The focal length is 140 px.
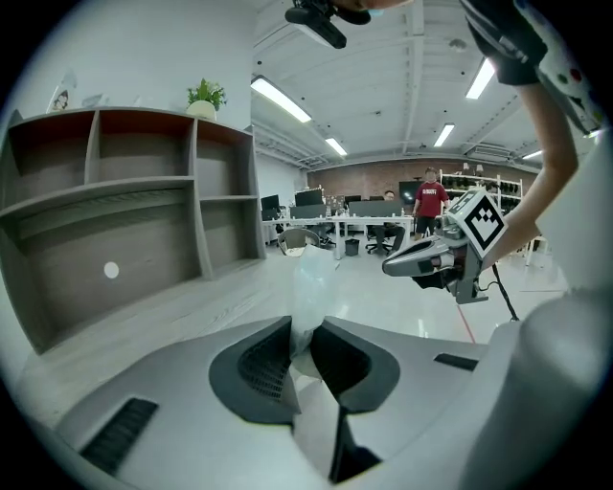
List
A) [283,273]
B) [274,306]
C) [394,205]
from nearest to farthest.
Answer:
1. [274,306]
2. [283,273]
3. [394,205]

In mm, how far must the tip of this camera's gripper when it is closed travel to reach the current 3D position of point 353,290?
1735

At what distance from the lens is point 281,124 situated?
2667mm

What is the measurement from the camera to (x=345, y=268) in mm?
2338

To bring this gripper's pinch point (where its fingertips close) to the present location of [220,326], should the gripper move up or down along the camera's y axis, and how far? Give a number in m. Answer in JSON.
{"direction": "down", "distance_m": 0.105}

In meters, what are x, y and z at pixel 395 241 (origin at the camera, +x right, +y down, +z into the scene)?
(1.703, -0.071, 2.549)

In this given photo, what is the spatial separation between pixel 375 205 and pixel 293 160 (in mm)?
3662

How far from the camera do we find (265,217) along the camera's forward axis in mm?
3517

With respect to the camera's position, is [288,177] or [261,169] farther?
[288,177]

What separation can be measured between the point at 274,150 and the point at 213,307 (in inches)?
188.60

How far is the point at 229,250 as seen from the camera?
0.615 meters

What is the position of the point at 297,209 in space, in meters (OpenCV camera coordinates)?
(-0.200, -0.758, 2.961)

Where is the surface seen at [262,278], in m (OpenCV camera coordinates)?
(-0.140, 0.107, 0.442)

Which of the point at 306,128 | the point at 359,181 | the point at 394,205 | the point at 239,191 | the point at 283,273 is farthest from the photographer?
the point at 359,181

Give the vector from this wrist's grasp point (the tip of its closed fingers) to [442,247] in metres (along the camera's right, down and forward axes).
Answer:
(0.184, -0.050, 0.052)

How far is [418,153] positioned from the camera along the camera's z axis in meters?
3.693

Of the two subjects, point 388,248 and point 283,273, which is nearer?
point 283,273

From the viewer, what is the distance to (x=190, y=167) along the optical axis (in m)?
0.359

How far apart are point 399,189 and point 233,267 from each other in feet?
17.457

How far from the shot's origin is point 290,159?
14.609ft

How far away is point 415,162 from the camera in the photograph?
3.811m

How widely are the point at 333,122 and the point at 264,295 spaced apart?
3886 millimetres

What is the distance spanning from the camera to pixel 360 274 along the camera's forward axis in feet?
6.792

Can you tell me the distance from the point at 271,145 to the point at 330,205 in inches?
106.21

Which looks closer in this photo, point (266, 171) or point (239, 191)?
point (239, 191)

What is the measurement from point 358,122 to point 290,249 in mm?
3360

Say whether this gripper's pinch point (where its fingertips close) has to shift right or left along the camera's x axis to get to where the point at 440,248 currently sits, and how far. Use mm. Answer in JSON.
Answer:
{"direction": "right", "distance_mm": 181}
